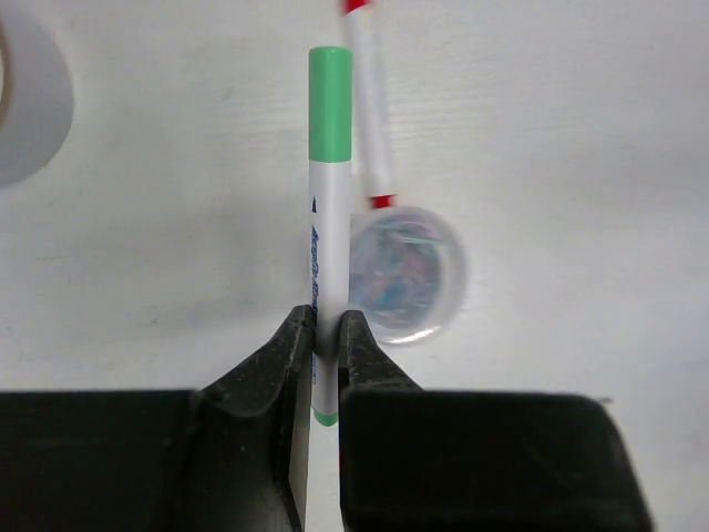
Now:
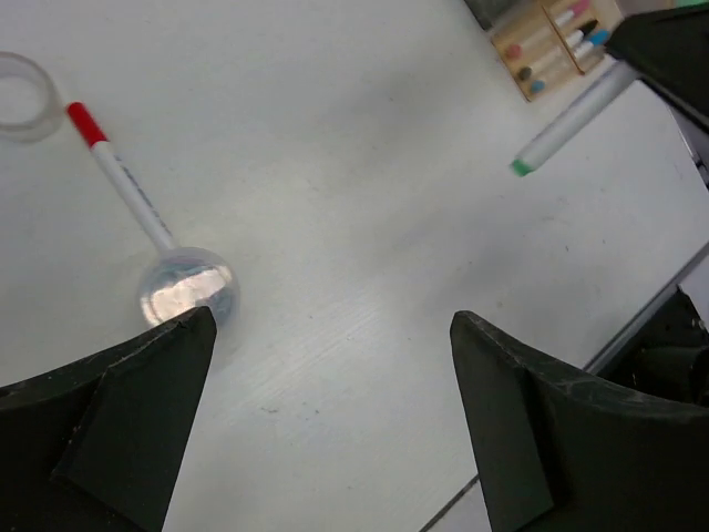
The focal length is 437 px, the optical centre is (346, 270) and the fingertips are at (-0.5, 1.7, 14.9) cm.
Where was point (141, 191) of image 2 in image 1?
[382, 98]
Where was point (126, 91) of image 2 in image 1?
out of view
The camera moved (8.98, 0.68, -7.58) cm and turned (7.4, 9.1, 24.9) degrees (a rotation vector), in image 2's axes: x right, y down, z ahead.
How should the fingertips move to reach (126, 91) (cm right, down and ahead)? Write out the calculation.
In image 1: out of view, so can't triangulate
Depth ≈ 30.4 cm
Right of the camera ≈ -15.5 cm
Down from the camera ≈ -12.6 cm
From the fingertips = (right, down, depth) - fingertips = (-15.5, -12.6, 30.4) - (-0.5, 1.7, 14.9) = (-15.0, -14.3, 15.5) cm
Would closing now pinch that exact spot? no
